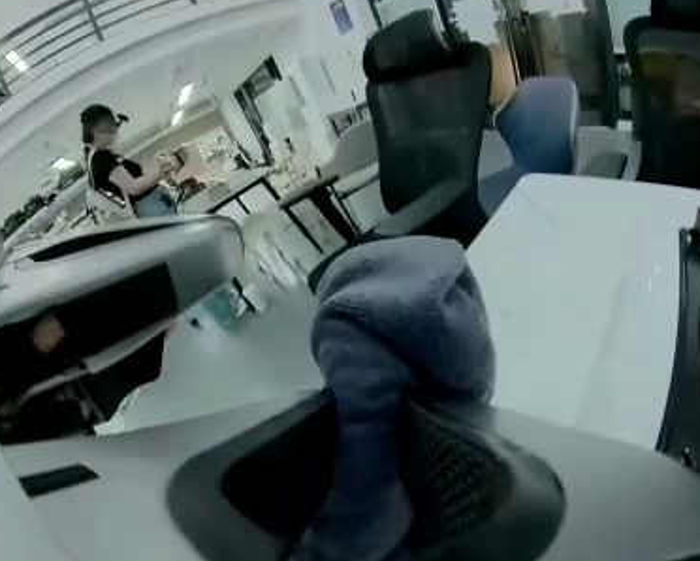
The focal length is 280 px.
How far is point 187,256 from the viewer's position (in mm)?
96

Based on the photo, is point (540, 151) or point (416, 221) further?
point (540, 151)

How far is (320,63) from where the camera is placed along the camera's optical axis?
3563 millimetres

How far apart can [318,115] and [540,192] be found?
4.270 metres

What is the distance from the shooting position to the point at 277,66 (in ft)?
14.251

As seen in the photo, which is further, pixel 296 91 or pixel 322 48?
pixel 296 91

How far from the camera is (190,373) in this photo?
1725mm

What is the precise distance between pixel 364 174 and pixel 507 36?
2249 mm

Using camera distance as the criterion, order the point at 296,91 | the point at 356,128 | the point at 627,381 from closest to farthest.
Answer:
the point at 627,381
the point at 356,128
the point at 296,91

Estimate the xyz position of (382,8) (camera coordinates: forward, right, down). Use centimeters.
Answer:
(264.2, 35.2, -339.0)

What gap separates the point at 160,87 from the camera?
3.429 metres

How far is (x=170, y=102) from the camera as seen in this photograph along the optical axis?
4.218m

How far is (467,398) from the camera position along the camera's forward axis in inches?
3.69

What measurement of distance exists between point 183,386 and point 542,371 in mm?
1975

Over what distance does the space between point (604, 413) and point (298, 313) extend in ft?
5.567

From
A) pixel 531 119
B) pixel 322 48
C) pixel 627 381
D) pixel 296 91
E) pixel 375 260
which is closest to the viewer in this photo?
pixel 375 260

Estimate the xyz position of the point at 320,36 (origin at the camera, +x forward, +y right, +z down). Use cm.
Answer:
(323.6, -48.2, -345.1)

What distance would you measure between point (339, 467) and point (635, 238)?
39.6 centimetres

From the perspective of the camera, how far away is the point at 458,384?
3.73 inches

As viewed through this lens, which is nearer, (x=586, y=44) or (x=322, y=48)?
(x=586, y=44)

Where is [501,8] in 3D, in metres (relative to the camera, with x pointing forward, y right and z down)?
(1.803, 1.421, -2.601)

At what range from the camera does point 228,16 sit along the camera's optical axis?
264.2 cm

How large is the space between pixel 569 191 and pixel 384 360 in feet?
1.493
